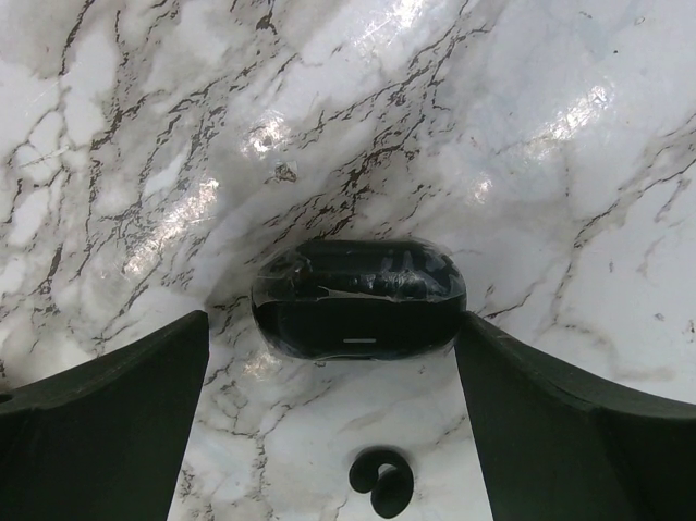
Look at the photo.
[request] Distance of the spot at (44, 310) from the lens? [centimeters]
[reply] 15.2
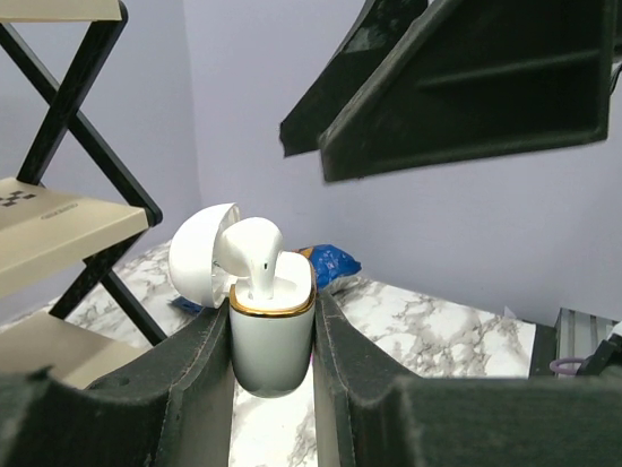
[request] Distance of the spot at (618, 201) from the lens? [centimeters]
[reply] 62.9
